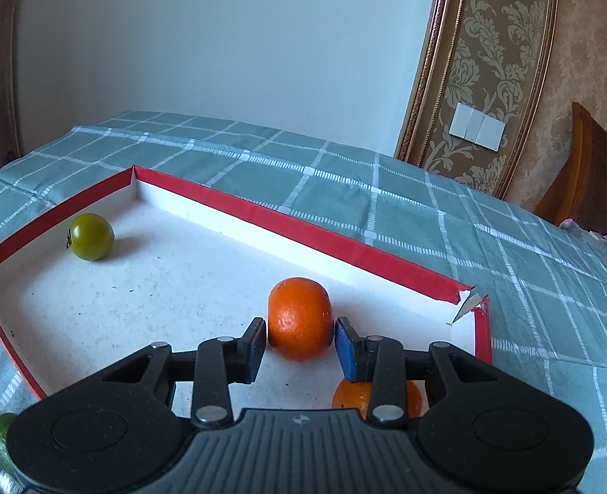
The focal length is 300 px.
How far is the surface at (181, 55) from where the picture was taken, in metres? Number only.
0.61
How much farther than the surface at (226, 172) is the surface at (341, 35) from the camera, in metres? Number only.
0.25
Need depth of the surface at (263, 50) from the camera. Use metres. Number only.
0.62
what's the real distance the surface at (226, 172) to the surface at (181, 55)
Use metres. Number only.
0.52
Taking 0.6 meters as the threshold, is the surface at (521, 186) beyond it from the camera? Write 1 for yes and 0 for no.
1
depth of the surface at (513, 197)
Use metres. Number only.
0.84
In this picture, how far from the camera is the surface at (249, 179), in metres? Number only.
0.34
